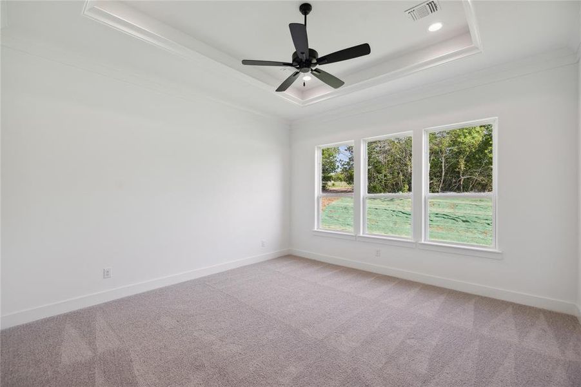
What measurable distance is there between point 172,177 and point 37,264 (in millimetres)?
1689

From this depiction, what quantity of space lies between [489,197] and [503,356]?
1.97 metres

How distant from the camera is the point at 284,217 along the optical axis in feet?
18.2

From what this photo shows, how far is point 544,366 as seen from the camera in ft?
6.62

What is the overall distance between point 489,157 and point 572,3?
1646 millimetres

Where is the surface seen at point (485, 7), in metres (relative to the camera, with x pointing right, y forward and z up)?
(1.70, 2.35, 1.62)

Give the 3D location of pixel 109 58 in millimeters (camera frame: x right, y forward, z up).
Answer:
(-2072, 3080, 1545)

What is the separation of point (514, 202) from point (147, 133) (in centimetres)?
465

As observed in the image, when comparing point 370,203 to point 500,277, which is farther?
point 370,203

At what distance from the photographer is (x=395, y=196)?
14.0 ft

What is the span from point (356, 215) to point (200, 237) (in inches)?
102

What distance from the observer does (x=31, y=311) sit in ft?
8.84

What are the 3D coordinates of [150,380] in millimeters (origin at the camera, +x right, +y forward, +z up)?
(-974, 1874, -1299)

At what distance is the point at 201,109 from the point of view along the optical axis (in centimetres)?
412

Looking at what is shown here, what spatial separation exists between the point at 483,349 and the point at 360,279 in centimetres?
186

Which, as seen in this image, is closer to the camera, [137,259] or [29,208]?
[29,208]

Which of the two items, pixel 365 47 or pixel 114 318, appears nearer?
pixel 365 47

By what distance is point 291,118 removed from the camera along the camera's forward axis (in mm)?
5418

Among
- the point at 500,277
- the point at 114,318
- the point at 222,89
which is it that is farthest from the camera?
the point at 222,89

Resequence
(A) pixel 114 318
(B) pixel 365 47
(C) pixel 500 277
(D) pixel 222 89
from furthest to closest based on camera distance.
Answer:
(D) pixel 222 89 → (C) pixel 500 277 → (A) pixel 114 318 → (B) pixel 365 47

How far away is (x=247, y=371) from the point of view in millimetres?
1968

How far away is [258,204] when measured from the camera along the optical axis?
198 inches

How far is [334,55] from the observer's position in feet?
8.01
